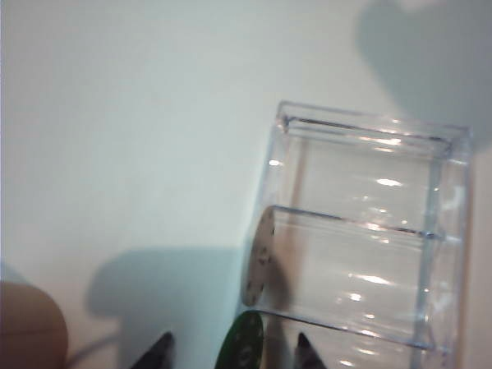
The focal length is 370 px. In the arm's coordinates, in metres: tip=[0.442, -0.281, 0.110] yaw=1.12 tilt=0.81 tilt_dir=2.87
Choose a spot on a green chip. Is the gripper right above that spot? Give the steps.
Green chip: pixel (238, 362)
Where the gripper would land: (267, 334)
Gap right in the picture ≈ -0.006 m
Gap up in the picture ≈ -0.008 m
Picture right, in the arm's axes = (cos(yaw), sin(yaw)) = (cos(1.12), sin(1.12)) = (0.436, 0.900)
Picture up, in the arm's axes = (-sin(yaw), cos(yaw)) = (-0.900, 0.436)
Move = gap right · picture right + gap up · picture up = -0.006 · (0.436, 0.900) + (-0.008) · (-0.900, 0.436) = (0.005, -0.009) m
Target = tip + move = (0.442, -0.281) + (0.005, -0.009) = (0.447, -0.290) m
Length of the move = √(0.005² + (-0.009)²) = 0.010 m
Lined up (within 0.02 m)? 0.010 < 0.02, so yes
